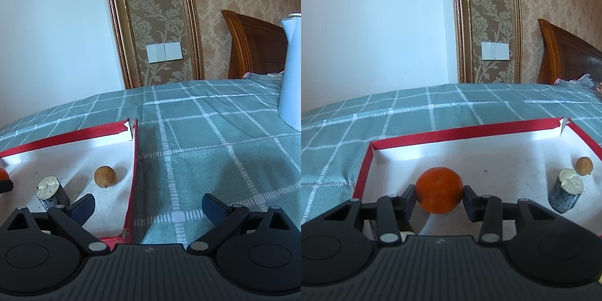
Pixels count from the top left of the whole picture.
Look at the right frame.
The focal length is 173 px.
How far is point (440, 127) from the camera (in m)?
0.308
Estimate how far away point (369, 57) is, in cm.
60.9
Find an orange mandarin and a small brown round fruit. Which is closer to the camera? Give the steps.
Orange mandarin: pixel (439, 190), depth ≈ 12.6 cm
Small brown round fruit: pixel (584, 166), depth ≈ 16.6 cm
Comparison: 12.6 < 16.6
Closer to the camera: orange mandarin
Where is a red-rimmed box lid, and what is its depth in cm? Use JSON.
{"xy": [468, 132], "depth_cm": 22.9}
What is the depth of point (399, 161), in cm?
22.7
